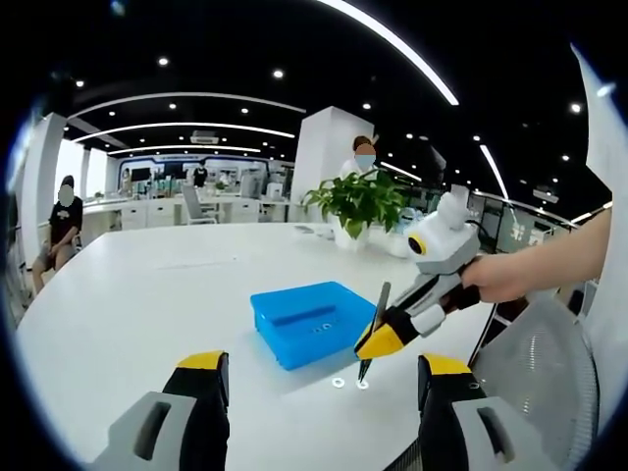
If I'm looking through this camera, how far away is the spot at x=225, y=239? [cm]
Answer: 74.7
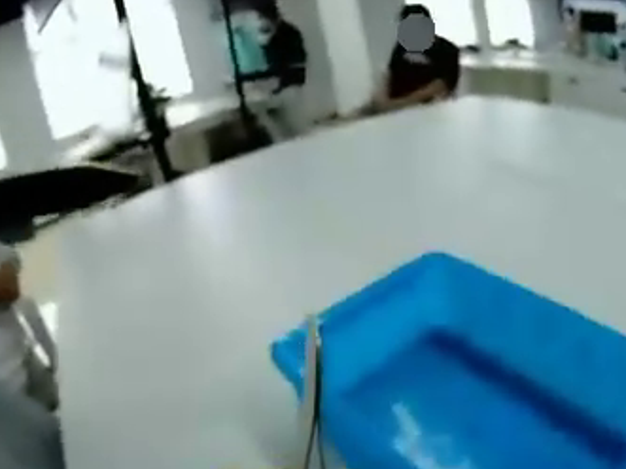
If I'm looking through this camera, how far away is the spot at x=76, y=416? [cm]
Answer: 22.8
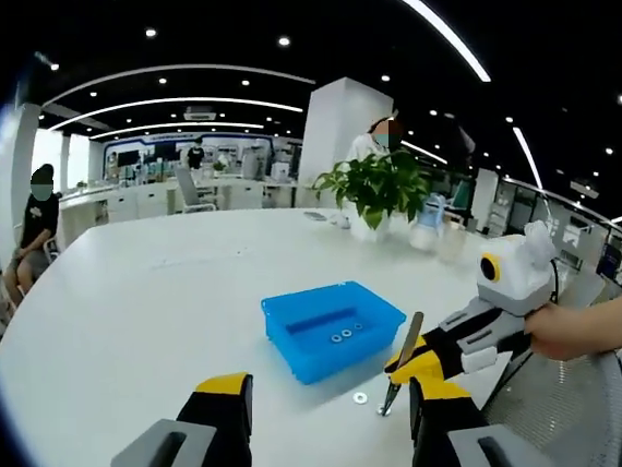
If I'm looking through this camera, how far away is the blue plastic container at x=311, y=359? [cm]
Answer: 20.6
